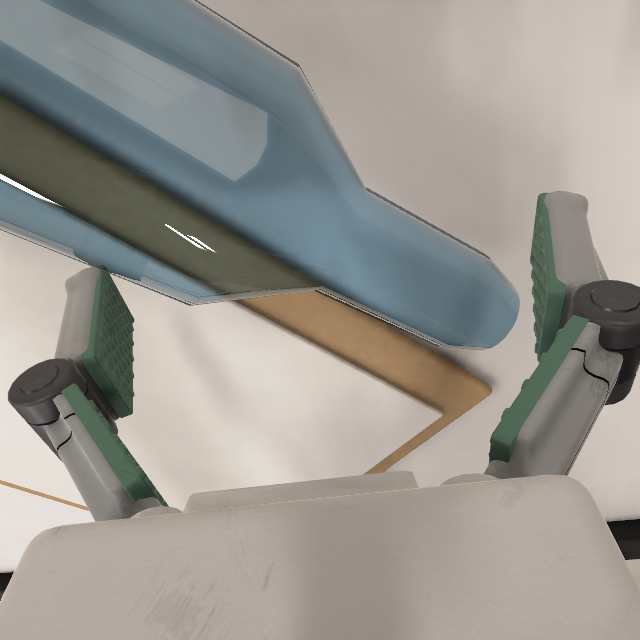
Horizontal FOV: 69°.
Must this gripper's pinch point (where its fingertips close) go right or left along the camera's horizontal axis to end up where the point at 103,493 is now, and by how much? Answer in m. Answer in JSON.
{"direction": "left", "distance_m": 0.042}

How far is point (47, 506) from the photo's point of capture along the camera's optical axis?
377mm

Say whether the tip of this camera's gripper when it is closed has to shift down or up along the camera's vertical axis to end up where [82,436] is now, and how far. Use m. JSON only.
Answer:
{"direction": "down", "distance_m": 0.044}

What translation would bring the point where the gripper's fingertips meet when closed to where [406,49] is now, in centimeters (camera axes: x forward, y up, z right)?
(1.9, 8.2, 3.3)

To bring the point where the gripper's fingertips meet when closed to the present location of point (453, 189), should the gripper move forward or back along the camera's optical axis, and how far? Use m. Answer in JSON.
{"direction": "forward", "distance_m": 0.054}

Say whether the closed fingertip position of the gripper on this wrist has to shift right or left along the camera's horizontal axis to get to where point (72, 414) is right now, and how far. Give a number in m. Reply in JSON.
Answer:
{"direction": "left", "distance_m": 0.054}

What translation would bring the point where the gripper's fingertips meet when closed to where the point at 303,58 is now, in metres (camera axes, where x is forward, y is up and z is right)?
(0.021, 0.080, -0.006)

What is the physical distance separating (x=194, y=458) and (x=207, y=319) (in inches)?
4.87

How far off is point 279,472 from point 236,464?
0.031m

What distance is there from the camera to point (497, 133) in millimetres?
196

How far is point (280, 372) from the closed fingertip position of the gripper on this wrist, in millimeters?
122

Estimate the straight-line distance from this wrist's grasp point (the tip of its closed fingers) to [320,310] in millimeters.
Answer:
88

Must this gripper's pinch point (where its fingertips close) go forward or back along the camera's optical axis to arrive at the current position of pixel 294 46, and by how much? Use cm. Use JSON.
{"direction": "forward", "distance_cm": 1.9}

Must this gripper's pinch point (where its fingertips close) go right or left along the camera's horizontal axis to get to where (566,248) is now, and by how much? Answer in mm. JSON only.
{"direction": "right", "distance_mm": 62}

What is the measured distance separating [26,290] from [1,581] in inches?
15.13

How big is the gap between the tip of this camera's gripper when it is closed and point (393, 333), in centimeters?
11.0

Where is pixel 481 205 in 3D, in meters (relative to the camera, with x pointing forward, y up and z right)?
(0.216, 0.053, 0.075)

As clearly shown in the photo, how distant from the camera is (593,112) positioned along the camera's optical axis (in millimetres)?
191

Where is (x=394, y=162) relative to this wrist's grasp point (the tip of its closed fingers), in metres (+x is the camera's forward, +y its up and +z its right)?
(0.046, 0.049, 0.033)

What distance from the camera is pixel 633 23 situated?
172 mm
